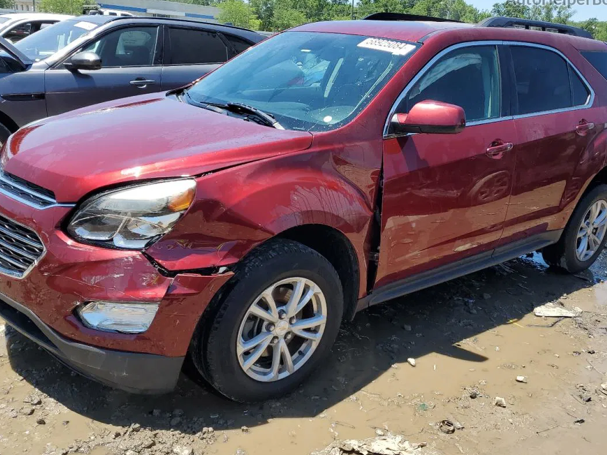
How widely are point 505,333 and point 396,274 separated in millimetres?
1122

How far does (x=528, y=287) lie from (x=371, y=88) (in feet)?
8.13

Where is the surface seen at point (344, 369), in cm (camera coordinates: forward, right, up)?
(335, 23, -79)

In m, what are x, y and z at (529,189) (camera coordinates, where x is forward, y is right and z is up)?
(4.02, 1.51, 0.26)

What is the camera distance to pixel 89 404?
9.41 ft

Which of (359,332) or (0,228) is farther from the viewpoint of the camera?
(359,332)

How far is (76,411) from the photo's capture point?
2818mm

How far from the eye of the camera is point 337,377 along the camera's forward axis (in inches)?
129

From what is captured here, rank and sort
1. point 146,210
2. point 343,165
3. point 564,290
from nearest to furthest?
point 146,210, point 343,165, point 564,290

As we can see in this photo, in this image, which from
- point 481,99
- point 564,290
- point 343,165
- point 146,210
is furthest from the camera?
point 564,290

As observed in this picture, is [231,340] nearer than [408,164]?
Yes

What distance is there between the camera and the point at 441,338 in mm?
3799

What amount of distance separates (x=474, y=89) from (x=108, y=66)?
4205 millimetres

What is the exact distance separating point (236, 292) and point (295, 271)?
1.05 ft

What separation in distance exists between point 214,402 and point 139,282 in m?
0.87

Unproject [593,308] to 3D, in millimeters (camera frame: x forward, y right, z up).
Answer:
(4535, 2209, -614)

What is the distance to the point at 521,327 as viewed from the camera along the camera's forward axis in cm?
412

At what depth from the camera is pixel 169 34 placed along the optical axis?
6.74m

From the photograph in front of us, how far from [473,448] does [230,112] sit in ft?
6.91

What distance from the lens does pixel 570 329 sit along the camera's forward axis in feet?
13.6

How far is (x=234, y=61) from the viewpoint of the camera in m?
4.13

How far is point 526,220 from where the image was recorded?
4.17 m

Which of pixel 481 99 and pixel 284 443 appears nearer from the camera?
pixel 284 443
